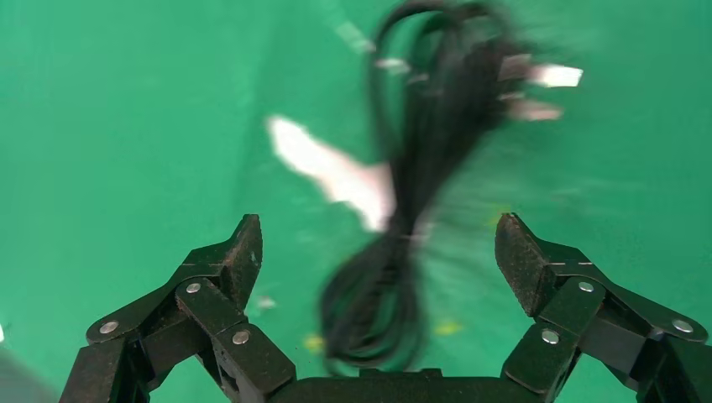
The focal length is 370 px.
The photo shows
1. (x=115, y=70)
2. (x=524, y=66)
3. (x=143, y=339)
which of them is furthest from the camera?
(x=115, y=70)

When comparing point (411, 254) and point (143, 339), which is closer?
point (143, 339)

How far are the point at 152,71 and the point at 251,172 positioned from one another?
0.08 m

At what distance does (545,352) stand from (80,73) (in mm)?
288

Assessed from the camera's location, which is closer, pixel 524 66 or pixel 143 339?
pixel 143 339

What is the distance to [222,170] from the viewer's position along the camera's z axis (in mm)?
220

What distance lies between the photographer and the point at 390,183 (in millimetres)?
194

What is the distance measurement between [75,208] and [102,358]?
242 mm

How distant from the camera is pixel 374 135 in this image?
0.19 metres

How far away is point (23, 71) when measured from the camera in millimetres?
243

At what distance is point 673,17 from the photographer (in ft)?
0.47

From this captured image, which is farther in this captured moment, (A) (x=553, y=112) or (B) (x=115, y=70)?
(B) (x=115, y=70)

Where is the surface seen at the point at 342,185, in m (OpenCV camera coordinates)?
(-0.008, -0.012, 0.202)

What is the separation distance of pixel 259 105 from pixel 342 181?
0.06 m

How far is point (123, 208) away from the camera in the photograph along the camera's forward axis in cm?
25.4

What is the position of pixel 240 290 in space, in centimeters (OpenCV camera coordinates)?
(-4.1, 3.0, 12.9)

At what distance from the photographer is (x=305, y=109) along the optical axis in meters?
0.19

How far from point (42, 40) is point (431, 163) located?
257mm

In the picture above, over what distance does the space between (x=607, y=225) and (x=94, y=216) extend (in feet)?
1.06

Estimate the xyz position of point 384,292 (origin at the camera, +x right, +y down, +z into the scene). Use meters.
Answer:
(0.016, 0.051, 0.214)

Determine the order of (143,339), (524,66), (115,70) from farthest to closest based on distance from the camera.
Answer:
(115,70), (524,66), (143,339)

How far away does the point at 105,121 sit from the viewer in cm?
23.4

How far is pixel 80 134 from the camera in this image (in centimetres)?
24.4
